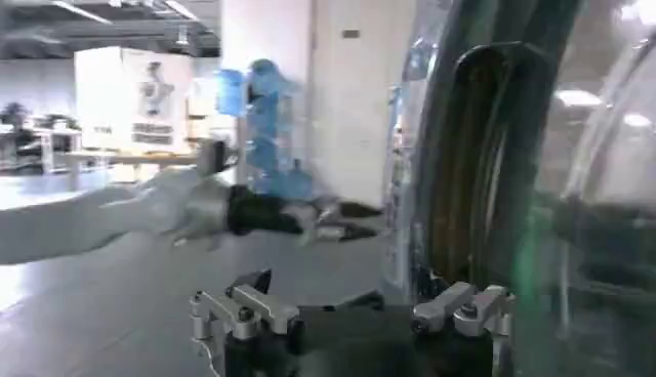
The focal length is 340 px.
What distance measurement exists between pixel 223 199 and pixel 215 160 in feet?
0.176

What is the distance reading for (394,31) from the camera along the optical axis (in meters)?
2.949

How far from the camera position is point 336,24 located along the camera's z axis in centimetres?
305.8

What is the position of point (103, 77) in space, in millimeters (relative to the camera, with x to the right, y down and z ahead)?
(-2058, -1058, 3018)

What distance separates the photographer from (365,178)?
321.2cm

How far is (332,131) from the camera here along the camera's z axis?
3.222 m

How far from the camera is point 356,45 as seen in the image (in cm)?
304.8

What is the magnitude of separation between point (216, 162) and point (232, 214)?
7.2cm

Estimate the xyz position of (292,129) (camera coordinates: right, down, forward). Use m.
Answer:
(-0.383, -0.638, 3.310)

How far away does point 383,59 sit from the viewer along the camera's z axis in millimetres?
3012

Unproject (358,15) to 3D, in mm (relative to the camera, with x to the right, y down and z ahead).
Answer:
(233, -1591, 2999)

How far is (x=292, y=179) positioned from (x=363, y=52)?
1.320 meters

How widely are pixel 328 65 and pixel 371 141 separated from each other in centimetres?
81.5

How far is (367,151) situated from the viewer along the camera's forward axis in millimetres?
3170

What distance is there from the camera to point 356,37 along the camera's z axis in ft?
9.961

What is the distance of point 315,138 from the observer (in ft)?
10.740

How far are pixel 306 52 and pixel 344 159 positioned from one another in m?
1.055
